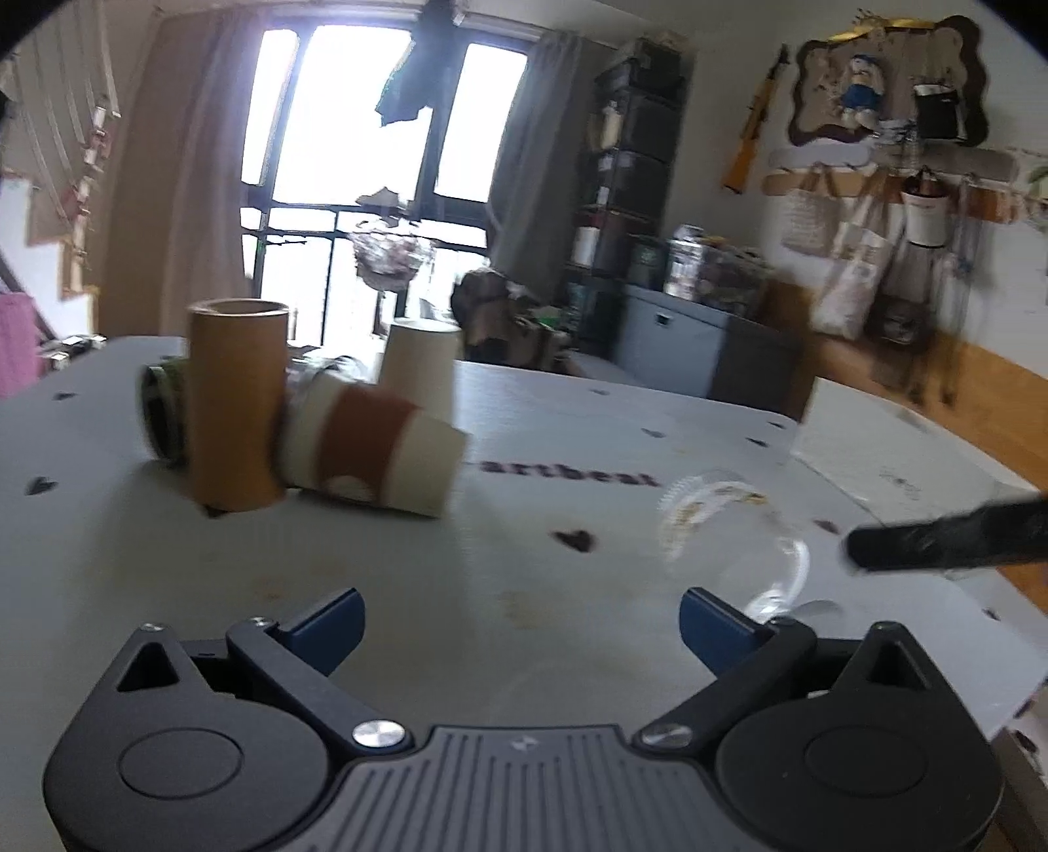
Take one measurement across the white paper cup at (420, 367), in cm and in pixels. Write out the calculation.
Actual span ~ 5.2 cm
Edge pixels: (381, 363), (454, 372)
Span in the image = sqrt((454 - 381)**2 + (372 - 363)**2) = 74 px
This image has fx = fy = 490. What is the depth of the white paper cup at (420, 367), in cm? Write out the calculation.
Depth = focal length * actual span / span in the image = 490 * 5.2 / 74 = 34.4 cm
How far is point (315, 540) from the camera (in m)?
0.25
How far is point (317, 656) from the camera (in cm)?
10.6
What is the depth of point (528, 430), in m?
0.47
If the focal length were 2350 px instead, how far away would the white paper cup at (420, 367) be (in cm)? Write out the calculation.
Depth = focal length * actual span / span in the image = 2350 * 5.2 / 74 = 165.1 cm
